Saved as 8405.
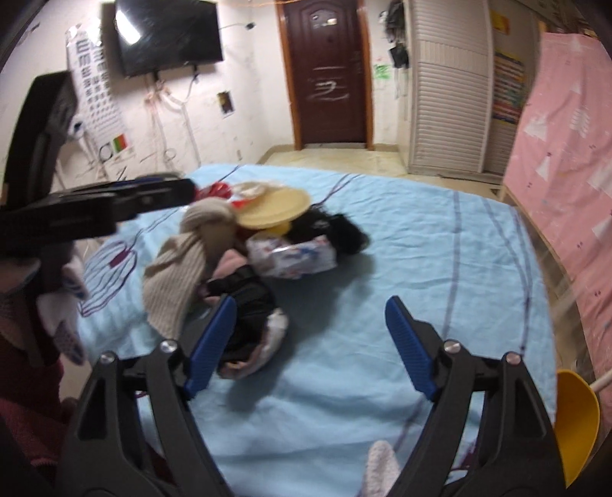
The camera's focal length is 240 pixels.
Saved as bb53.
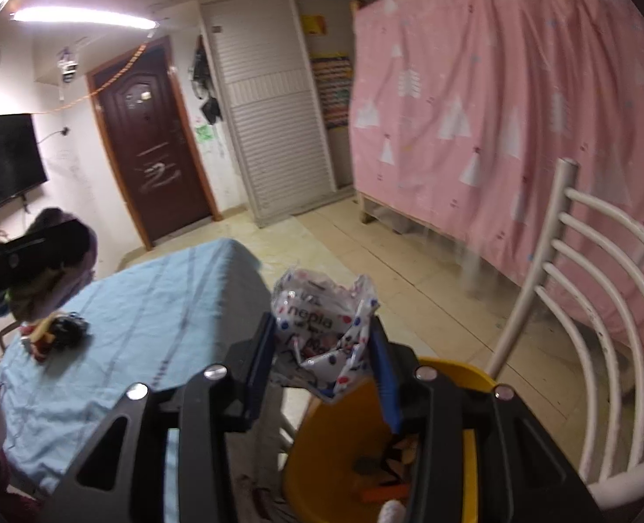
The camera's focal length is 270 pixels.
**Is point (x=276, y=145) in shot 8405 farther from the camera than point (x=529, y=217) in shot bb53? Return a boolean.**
True

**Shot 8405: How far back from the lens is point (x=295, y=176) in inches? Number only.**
14.0

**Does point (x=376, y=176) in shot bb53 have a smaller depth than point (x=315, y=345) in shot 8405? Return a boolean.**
False

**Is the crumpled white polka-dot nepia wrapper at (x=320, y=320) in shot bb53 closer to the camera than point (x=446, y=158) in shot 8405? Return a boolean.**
True

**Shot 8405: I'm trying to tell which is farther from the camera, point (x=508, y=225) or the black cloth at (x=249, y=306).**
point (x=508, y=225)

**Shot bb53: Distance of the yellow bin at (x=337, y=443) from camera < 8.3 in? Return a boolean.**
False

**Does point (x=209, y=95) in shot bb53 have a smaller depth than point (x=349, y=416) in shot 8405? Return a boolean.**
False

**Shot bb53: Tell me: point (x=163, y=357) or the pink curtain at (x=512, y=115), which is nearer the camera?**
point (x=163, y=357)

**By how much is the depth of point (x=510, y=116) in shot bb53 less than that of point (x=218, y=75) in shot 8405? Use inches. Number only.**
26.6

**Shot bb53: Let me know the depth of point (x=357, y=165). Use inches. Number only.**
66.4

